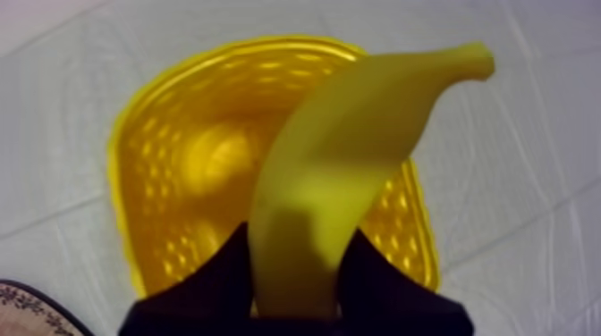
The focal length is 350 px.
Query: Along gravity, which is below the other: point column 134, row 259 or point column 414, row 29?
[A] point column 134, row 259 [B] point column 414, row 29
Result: B
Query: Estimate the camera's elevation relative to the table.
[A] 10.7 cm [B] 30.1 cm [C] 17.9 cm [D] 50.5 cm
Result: B
